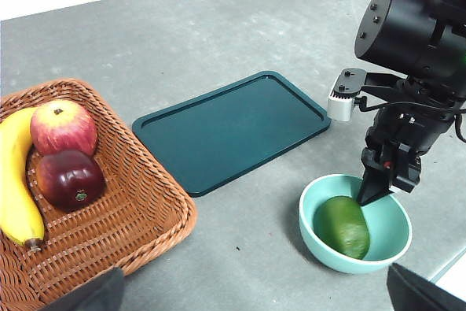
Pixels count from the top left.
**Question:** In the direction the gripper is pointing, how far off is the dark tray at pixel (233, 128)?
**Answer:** approx. 16.1 in

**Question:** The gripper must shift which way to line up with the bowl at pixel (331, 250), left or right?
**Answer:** right

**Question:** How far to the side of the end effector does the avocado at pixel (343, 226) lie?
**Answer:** right 3.6 in

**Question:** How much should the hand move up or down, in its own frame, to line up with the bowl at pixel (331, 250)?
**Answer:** down 4.2 in

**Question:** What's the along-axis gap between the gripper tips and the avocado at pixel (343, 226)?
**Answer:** approx. 9.5 in

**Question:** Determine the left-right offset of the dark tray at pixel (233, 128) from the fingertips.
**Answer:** left 1.4 in

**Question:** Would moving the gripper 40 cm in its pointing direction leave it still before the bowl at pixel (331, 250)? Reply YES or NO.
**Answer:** NO

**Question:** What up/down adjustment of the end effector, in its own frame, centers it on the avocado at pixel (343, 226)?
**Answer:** down 4.0 in

